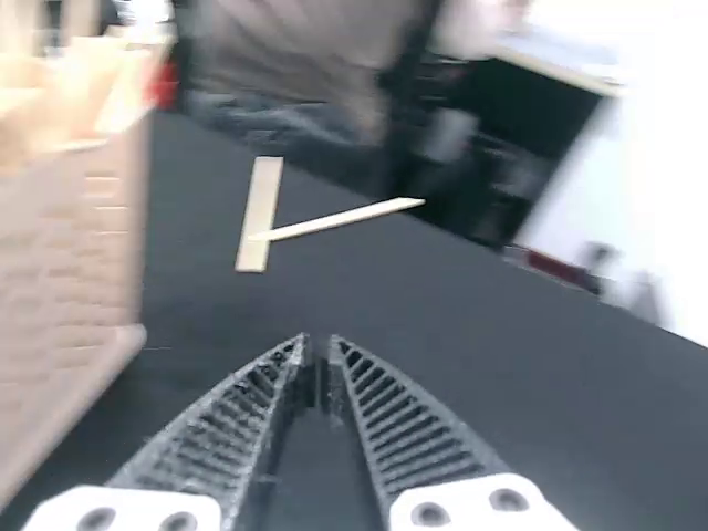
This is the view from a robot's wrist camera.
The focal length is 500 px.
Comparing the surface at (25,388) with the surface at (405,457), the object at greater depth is the surface at (25,388).
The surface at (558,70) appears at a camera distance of one thousand four hundred seventeen millimetres.
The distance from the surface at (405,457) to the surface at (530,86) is one thousand six hundred eighty millimetres.
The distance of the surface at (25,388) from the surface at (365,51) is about six hundred thirty-nine millimetres.
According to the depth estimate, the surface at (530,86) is one thousand five hundred sixty-seven millimetres from the camera.
